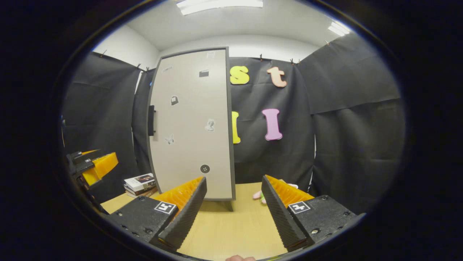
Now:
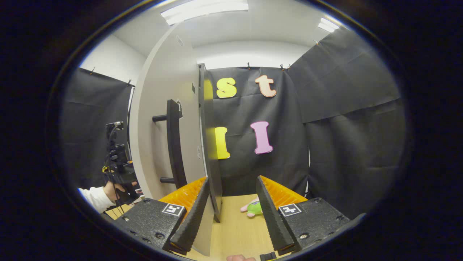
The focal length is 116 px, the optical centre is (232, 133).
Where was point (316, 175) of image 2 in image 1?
[321, 165]
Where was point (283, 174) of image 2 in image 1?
[290, 162]
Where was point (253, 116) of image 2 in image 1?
[264, 103]
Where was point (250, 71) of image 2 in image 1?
[262, 62]
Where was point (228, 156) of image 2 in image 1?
[238, 141]
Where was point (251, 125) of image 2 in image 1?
[263, 111]
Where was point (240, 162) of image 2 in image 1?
[250, 147]
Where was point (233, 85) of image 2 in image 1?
[246, 73]
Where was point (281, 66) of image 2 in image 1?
[291, 60]
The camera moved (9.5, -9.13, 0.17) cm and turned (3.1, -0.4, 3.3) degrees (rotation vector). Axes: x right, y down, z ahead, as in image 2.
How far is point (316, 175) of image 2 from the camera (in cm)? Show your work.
Match in image 1: (321, 165)
Lens distortion: too large to triangulate
Depth by eye: about 75.8 cm
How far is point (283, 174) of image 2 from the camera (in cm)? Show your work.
Match in image 1: (290, 162)
Lens distortion: too large to triangulate
Depth by eye: about 89.6 cm
